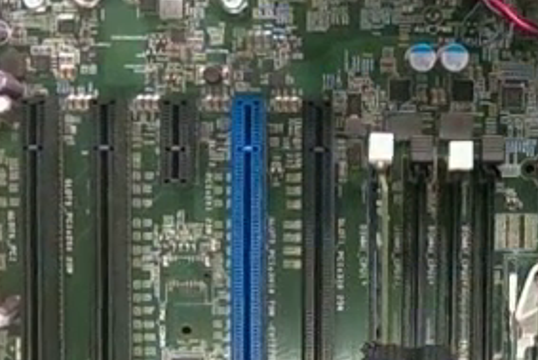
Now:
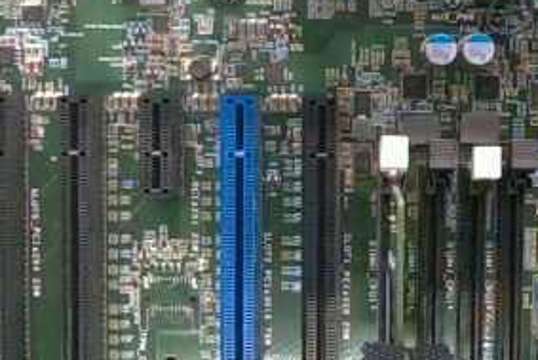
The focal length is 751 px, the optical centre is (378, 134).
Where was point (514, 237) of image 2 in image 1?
[486, 221]
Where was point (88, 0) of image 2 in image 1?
[115, 15]
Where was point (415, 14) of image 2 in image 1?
[400, 26]
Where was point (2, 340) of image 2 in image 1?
[41, 310]
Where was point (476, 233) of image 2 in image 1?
[453, 217]
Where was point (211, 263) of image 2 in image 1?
[223, 244]
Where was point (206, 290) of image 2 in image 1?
[218, 267]
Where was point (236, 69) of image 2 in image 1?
[244, 75]
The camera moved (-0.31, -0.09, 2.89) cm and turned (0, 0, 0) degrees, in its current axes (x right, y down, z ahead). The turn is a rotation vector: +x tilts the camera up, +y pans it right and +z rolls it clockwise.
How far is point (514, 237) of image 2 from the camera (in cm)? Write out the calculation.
Same point in image 1: (486, 221)
Lens distortion: small
Corrected for the turn = (486, 221) rotated by (0, 0, 0) degrees = (486, 221)
Disparity in x = 486 - 514 = -28 px
Pixels from centre = 486 - 378 = 108 px
Depth = (focal length * move right - pixels from centre * move ahead) / disparity = (751 * (-0.31) - 108 * 2.89) / (-28) = (-232.81 - 312.12) / (-28) = -544.93 / (-28) = 19.5 cm
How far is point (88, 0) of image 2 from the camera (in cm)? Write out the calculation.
Same point in image 1: (115, 15)
Lens distortion: small
Corrected for the turn = (115, 15) rotated by (0, 0, 0) degrees = (115, 15)
Disparity in x = 115 - 88 = 27 px
Pixels from centre = 115 - 378 = -263 px
Depth = (focal length * move right - pixels from centre * move ahead) / disparity = (751 * (-0.31) - (-263) * 2.89) / 27 = (-232.81 - (-760.07)) / 27 = 527.26 / 27 = 19.5 cm
